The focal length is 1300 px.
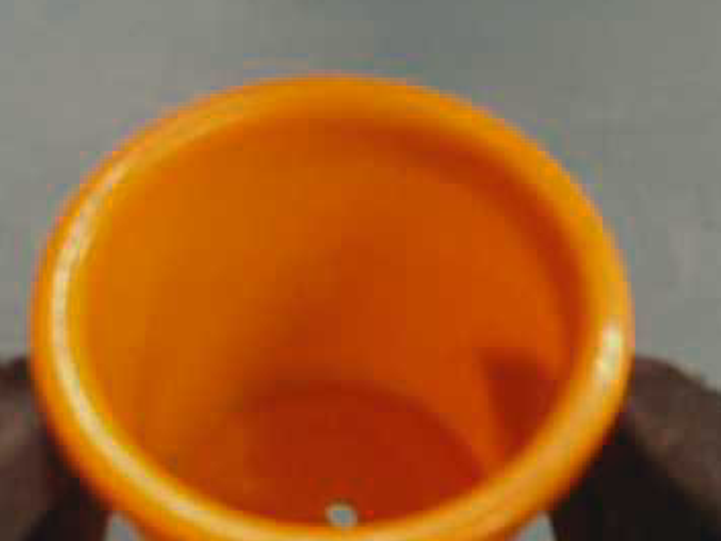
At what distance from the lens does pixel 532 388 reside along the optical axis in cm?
13.5

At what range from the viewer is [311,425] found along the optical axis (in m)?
0.16

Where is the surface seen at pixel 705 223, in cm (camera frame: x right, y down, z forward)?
(7.2, -1.0, 27.5)

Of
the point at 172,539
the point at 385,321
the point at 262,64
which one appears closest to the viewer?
the point at 172,539

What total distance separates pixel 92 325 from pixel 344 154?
0.109 ft

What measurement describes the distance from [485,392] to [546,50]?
16.8cm

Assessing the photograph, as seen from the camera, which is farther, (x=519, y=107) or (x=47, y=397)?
(x=519, y=107)

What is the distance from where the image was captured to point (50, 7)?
29.3 cm

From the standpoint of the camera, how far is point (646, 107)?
0.29 meters

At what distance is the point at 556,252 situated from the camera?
0.407ft

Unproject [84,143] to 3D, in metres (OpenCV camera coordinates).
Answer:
(-0.058, -0.027, 0.272)

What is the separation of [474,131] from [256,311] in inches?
1.42

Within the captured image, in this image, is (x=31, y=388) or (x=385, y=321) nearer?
(x=31, y=388)

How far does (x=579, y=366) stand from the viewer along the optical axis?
0.11 metres

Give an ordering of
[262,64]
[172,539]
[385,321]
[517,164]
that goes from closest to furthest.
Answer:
[172,539] → [517,164] → [385,321] → [262,64]

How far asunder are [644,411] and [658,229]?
0.17 metres

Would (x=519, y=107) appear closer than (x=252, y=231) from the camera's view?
No

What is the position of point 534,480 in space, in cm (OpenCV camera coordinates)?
(1.4, 1.7, 10.4)

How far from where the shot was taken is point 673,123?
0.29 metres

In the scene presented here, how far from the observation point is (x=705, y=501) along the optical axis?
9.0 centimetres

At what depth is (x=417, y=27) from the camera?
299 millimetres

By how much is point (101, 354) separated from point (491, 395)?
0.153ft

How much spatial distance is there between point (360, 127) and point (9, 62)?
173 mm
